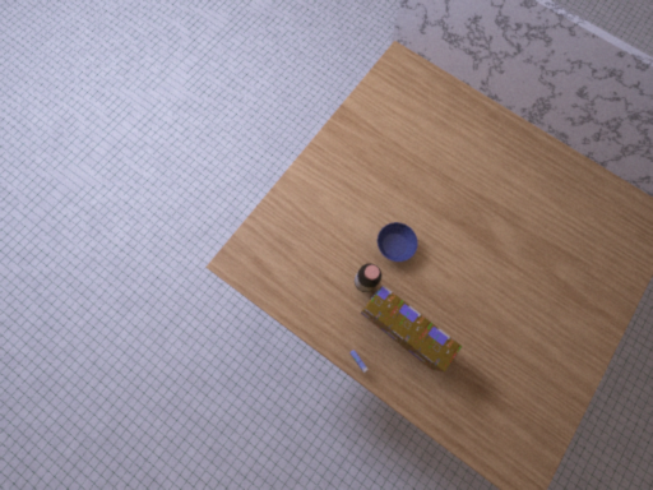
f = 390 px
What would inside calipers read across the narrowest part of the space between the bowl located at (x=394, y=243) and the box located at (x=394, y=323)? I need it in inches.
3.0
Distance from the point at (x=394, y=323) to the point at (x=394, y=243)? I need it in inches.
8.9
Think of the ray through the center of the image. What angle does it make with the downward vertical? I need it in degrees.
15
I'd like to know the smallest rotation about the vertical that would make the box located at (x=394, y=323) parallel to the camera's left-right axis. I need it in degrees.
39
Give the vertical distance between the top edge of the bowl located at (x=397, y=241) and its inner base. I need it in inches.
1.2
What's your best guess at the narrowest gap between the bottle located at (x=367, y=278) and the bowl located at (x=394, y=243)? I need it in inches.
1.7
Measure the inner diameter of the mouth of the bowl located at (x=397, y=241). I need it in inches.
3.8
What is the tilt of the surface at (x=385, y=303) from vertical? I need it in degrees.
90
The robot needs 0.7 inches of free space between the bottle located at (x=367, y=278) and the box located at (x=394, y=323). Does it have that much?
No.
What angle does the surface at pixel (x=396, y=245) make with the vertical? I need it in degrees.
90
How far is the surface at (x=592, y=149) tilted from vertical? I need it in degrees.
0
